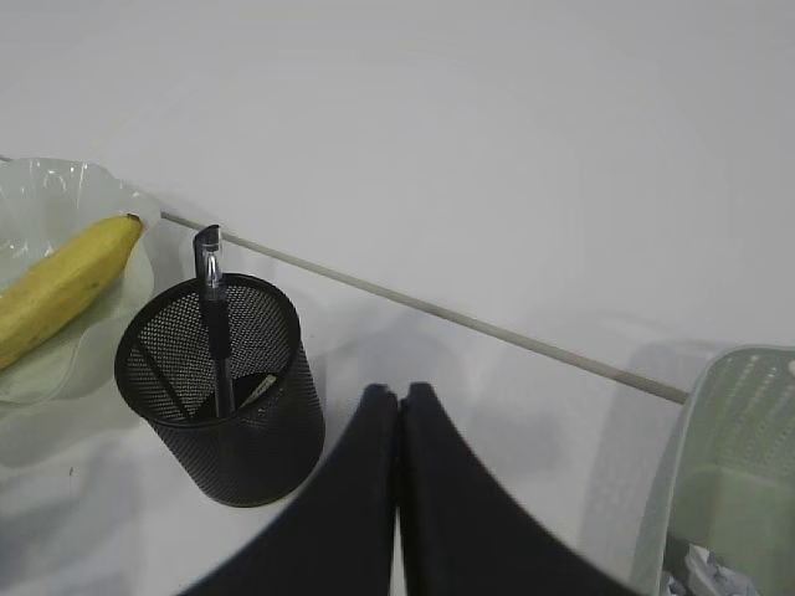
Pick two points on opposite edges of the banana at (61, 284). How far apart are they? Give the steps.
Physical size ~ 4.1 cm
Opposite edges: (42, 260), (83, 311)
Size in the image = sqrt((83 - 42)**2 + (311 - 260)**2) = 65 px
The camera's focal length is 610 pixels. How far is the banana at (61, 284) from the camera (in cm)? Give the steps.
Distance = focal length * physical size / size in the image = 610 * 4.1 / 65 = 38.5 cm
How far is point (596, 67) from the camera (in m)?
0.58
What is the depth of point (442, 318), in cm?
41.0
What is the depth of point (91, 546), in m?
0.33
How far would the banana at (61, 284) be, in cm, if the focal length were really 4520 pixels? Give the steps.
Distance = focal length * physical size / size in the image = 4520 * 4.1 / 65 = 285.1 cm
